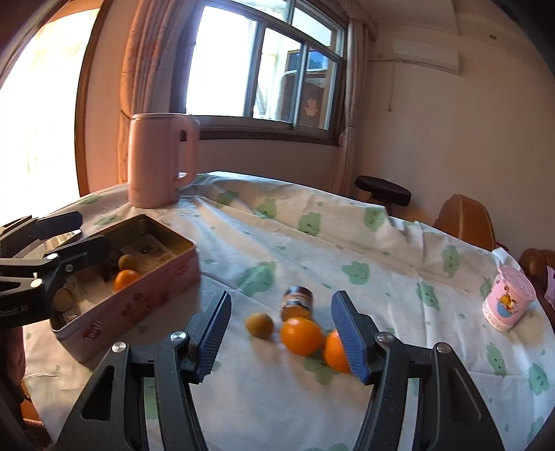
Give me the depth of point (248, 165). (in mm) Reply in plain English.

The estimated depth of point (248, 165) from the camera is 1465 millimetres.

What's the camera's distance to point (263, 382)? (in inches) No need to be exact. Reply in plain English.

The distance from the camera to point (263, 382) is 6 inches.

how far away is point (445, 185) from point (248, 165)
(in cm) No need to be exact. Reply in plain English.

The estimated distance from point (445, 185) to point (248, 165) is 202 centimetres.

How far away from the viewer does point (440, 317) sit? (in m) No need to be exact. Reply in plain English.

Relative to the camera, point (440, 317) sits at a depth of 0.22 metres.

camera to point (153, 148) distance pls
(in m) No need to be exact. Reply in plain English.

From the viewpoint of this photo, point (153, 148) is 0.36 metres away.

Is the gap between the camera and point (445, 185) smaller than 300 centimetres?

Yes.

